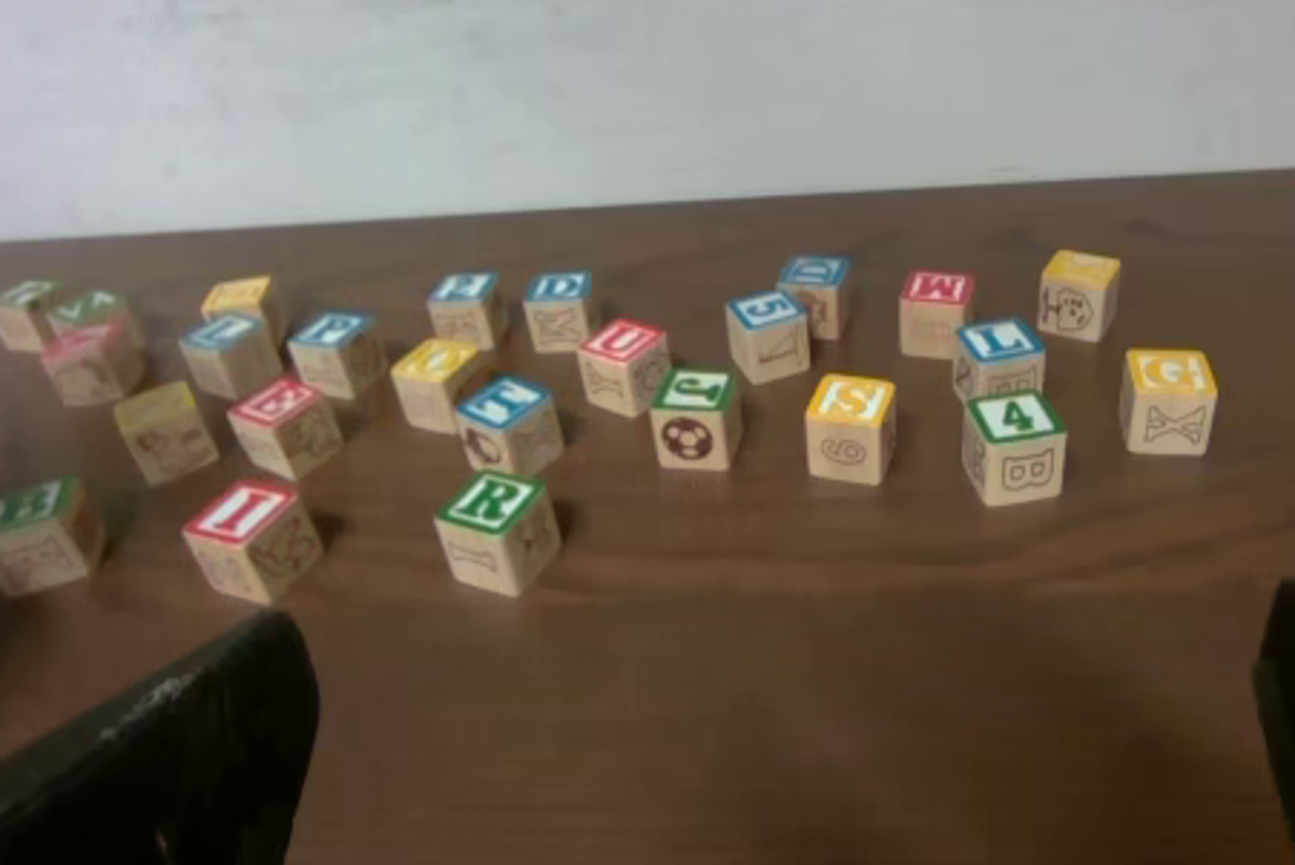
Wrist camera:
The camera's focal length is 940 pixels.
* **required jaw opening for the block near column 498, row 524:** 0.039 meters.
